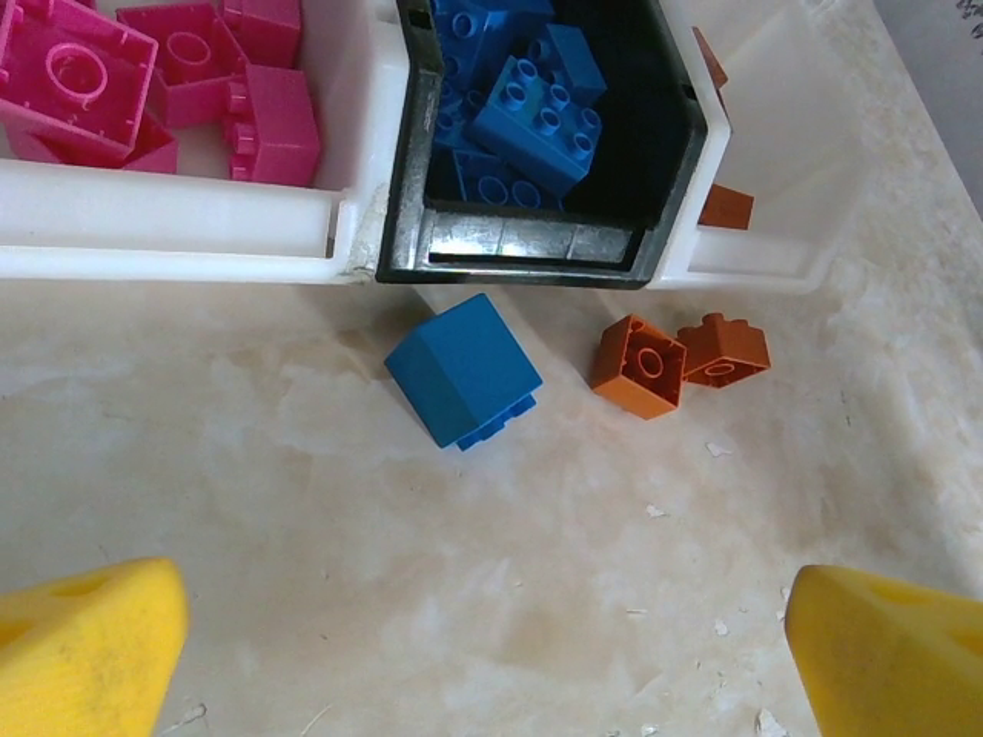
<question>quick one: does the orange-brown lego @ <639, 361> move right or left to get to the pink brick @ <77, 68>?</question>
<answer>left</answer>
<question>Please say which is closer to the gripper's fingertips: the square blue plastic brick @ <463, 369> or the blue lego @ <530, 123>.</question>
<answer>the square blue plastic brick</answer>
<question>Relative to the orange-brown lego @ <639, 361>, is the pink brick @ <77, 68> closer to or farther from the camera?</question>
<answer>closer</answer>
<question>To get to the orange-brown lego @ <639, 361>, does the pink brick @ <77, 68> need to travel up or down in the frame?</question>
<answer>down</answer>
